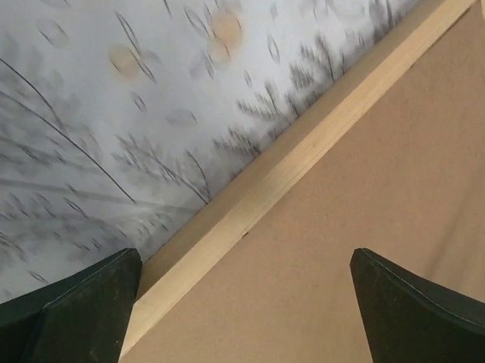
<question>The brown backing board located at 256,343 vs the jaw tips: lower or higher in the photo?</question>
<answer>Lower.</answer>
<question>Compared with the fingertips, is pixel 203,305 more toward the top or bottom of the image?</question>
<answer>Bottom.</answer>
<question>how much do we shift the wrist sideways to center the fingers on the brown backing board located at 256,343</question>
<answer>0.5 cm to the right.</answer>
